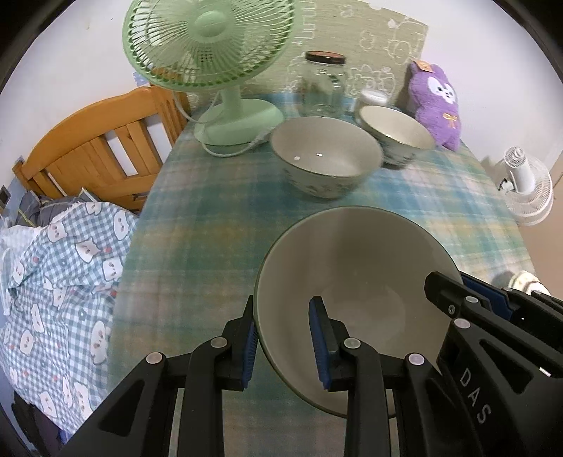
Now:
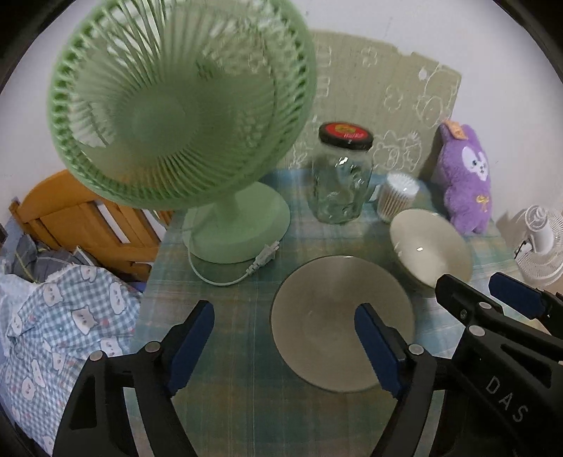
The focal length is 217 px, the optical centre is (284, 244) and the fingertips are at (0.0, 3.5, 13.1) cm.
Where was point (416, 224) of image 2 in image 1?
[384, 117]
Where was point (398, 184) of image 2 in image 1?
[371, 94]
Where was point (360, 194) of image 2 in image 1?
[337, 97]
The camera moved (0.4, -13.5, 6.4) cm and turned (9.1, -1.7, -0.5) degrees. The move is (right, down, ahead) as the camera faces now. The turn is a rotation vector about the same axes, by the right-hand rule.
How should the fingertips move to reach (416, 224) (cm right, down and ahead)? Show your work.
Match in image 1: (384, 117)
Lens distortion: too large to triangulate
Depth by eye: about 24.4 cm
Right of the camera: about 17.2 cm
Down from the camera: about -2.6 cm
Offset = (right, down, depth) - fingertips = (17.2, -2.6, 24.4) - (0.0, 3.5, 13.1) = (17.2, -6.1, 11.3) cm
Is that point where the fingertips would close? no
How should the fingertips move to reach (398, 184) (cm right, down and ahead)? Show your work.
Match in image 1: (371, 94)
Lens distortion: too large to triangulate
Depth by eye: about 27.8 cm
Right of the camera: about 16.7 cm
Down from the camera: about -8.9 cm
Offset = (right, down, depth) - fingertips = (16.7, -8.9, 27.8) - (0.0, 3.5, 13.1) = (16.7, -12.4, 14.7) cm
Is that point where the fingertips would close? no
